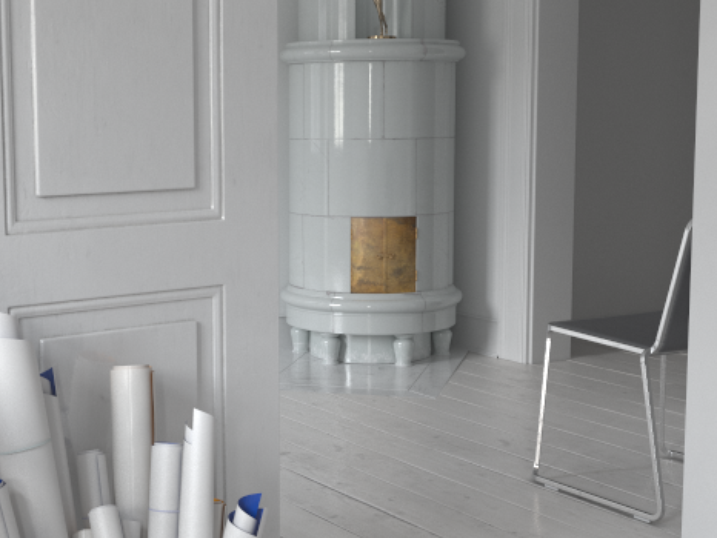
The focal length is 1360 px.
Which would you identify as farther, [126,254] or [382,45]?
[382,45]

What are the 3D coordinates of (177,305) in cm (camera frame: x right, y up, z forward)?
(-31, -6, 229)

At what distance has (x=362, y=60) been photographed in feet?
18.1

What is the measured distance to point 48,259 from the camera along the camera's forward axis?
2.11m

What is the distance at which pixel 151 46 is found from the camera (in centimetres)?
221

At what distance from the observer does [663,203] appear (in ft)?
23.9

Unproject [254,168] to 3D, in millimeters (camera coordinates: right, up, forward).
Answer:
(-181, 176, 2374)

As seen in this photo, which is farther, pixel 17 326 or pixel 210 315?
pixel 210 315

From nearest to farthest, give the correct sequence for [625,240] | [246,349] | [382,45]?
[246,349] < [382,45] < [625,240]

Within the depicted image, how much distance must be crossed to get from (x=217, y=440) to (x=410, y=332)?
3.33 meters

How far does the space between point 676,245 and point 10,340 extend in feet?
19.2

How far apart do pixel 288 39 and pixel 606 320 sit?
8.07ft

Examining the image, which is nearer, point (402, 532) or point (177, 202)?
point (177, 202)

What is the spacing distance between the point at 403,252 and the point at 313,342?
606 millimetres

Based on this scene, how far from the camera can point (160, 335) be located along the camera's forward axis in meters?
2.27

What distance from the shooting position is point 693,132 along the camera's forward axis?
24.1 ft

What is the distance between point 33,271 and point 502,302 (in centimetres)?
398

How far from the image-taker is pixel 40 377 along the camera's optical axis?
6.81 feet

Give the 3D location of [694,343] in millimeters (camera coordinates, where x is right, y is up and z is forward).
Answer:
(806, -181, 3401)

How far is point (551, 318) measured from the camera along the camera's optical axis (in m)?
5.85

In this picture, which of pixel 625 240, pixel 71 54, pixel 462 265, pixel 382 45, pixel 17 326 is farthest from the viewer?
pixel 625 240

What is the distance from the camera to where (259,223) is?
239cm

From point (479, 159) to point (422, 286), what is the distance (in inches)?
26.2
